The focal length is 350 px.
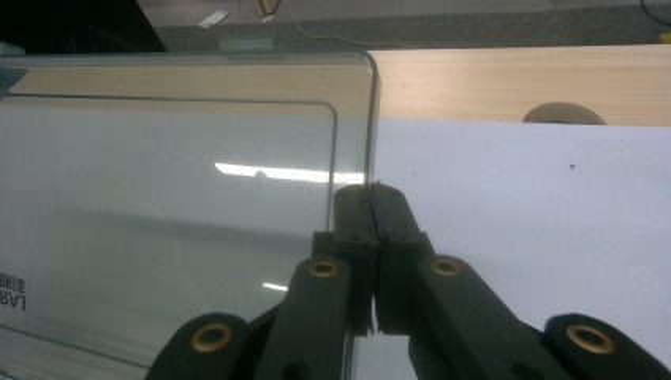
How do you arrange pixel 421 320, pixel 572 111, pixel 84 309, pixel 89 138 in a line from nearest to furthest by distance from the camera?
pixel 421 320, pixel 84 309, pixel 572 111, pixel 89 138

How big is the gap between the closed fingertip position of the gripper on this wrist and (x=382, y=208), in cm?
1.9

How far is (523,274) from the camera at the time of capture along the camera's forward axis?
16.3 cm

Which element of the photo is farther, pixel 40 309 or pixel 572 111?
pixel 572 111

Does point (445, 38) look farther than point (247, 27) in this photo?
No

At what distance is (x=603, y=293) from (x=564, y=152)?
0.079 metres

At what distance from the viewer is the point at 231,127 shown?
0.844 ft

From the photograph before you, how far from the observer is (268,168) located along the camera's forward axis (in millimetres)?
228

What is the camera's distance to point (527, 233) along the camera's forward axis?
0.173 meters

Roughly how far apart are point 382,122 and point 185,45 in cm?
171.1

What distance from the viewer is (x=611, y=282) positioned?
15.4 cm

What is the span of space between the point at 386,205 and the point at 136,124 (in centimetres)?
26.3

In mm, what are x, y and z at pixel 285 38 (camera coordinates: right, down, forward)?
(-214, -656, 1488)

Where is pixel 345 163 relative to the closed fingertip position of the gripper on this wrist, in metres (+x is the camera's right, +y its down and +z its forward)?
(-0.002, -0.023, 0.105)

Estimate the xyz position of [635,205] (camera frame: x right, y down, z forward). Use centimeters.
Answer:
(14.9, 0.7, 16.9)

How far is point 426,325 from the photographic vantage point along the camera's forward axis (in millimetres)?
68

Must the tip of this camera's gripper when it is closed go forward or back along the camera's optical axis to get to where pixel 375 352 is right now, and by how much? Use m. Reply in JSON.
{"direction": "forward", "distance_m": 0.045}

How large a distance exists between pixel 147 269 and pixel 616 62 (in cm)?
34.5

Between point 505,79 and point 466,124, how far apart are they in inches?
2.93

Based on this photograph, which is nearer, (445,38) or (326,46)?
(445,38)

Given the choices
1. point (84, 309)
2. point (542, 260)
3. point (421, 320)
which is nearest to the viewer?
point (421, 320)

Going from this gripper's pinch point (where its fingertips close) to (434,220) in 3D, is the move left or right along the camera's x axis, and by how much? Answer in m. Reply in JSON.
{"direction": "right", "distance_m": 0.045}

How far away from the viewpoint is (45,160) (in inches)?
10.95

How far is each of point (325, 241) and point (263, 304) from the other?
11.1 centimetres

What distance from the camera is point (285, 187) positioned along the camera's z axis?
0.712ft

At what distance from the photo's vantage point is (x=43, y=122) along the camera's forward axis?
30.8 cm

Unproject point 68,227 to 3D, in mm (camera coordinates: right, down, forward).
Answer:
(-182, 25, 234)
